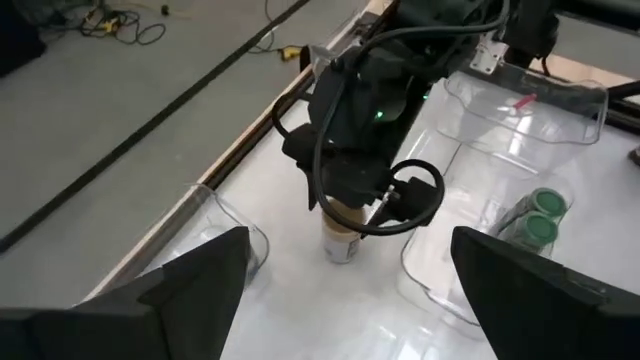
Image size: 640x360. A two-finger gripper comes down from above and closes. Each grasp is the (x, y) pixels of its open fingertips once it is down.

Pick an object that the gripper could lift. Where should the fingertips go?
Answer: [[501, 212], [564, 241]]

